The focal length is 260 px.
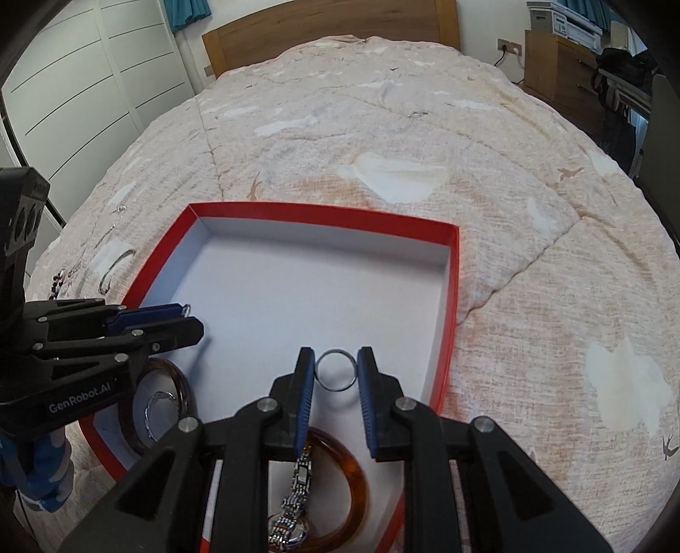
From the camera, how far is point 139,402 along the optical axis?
0.457 ft

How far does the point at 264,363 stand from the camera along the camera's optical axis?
144 millimetres

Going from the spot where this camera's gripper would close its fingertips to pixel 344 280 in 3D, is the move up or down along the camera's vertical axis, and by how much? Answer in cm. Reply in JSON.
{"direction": "up", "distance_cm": 4.1}

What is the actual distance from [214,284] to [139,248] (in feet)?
0.51

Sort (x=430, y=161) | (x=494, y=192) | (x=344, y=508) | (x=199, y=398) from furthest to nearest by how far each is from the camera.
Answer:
(x=430, y=161) → (x=494, y=192) → (x=199, y=398) → (x=344, y=508)

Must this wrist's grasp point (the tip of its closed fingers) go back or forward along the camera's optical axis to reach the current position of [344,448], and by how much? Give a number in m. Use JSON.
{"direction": "back", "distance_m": 0.022}

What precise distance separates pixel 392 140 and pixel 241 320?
260 mm

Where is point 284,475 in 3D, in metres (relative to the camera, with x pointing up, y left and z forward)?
(-0.097, 0.026, 0.107)

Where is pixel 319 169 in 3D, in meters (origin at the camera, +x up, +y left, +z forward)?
(0.124, 0.017, 0.256)

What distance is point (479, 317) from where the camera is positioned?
0.14 metres

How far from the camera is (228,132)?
1.380 feet

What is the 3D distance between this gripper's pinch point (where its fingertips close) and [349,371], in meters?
0.01

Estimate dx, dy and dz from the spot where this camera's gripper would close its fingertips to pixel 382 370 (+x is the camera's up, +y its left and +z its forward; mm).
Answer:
(-7, -23, 2)

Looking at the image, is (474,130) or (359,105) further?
(359,105)

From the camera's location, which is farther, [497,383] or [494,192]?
[494,192]

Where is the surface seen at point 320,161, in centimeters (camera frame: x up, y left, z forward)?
(14.1, 1.7, 26.9)

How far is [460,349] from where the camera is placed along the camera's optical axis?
129mm

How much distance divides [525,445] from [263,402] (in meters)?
0.12

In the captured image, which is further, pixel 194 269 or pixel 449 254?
pixel 194 269

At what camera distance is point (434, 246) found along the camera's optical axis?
0.463 ft

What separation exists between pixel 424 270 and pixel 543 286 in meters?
0.09

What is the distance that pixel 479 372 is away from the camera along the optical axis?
118mm

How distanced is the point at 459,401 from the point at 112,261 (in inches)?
14.91

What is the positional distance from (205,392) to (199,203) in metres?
0.14

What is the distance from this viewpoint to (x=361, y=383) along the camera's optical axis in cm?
9.8

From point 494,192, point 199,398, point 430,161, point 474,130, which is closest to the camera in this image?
point 199,398

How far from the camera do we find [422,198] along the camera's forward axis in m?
0.19
